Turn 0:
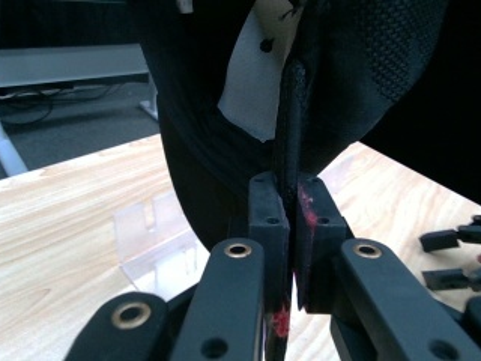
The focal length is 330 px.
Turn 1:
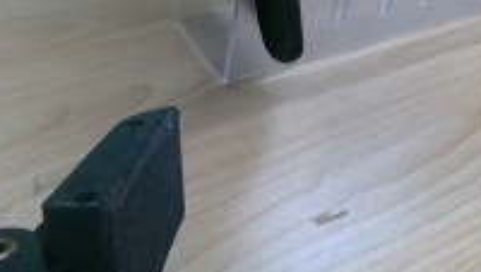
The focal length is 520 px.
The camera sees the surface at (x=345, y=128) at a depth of 29.2cm.
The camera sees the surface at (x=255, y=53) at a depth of 29.4cm.
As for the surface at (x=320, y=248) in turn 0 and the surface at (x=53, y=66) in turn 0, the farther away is the surface at (x=53, y=66) in turn 0.
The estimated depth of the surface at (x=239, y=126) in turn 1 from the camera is 28.0cm.
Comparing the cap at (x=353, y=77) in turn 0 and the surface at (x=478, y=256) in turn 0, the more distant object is the surface at (x=478, y=256) in turn 0.
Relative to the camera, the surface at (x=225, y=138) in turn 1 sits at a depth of 27.3cm.
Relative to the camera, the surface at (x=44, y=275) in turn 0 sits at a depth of 29.8cm.
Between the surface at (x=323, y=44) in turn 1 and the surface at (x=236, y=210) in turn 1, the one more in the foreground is the surface at (x=236, y=210) in turn 1.
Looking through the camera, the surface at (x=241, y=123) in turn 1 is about 28.1cm away.
